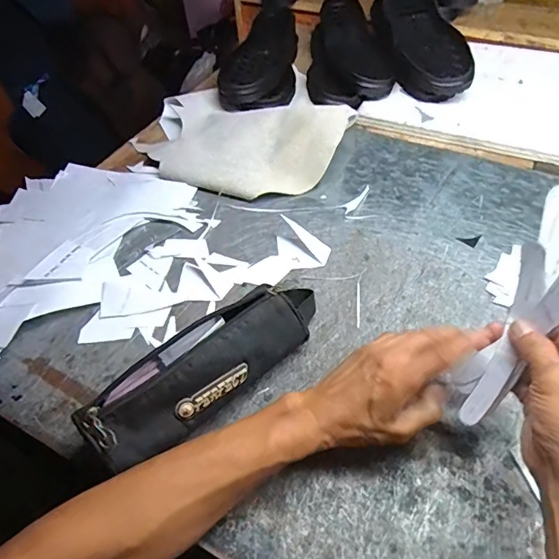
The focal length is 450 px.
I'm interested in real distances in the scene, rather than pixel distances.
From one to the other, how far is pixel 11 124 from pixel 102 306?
103.5cm

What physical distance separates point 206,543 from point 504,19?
1.032 metres

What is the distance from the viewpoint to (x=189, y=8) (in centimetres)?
235.1

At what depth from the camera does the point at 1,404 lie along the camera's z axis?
0.439 m

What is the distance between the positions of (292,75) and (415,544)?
2.458 ft

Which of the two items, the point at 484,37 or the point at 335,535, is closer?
the point at 335,535

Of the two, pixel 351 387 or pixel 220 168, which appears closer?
pixel 351 387

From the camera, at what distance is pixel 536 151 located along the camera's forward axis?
2.230ft

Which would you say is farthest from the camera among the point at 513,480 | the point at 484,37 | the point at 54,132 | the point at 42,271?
the point at 54,132

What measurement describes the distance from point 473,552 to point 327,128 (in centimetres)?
52.5

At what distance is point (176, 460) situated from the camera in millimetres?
350

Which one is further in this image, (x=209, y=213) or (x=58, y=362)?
(x=209, y=213)

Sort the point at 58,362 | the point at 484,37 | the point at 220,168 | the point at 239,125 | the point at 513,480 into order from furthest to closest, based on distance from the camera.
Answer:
1. the point at 484,37
2. the point at 239,125
3. the point at 220,168
4. the point at 58,362
5. the point at 513,480

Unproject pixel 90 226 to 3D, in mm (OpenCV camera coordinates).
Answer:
(-248, -70, 588)

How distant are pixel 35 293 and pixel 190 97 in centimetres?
46.6

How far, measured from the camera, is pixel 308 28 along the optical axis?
3.143 feet

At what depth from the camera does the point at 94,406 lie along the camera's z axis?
0.359 metres

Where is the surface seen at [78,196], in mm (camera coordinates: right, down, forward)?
(-285, -118, 633)

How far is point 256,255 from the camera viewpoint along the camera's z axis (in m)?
0.566

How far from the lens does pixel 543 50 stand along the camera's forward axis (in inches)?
32.64

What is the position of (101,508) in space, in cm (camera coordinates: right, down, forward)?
(-12.6, 16.2, 32.1)

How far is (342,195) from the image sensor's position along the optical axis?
63.9 cm
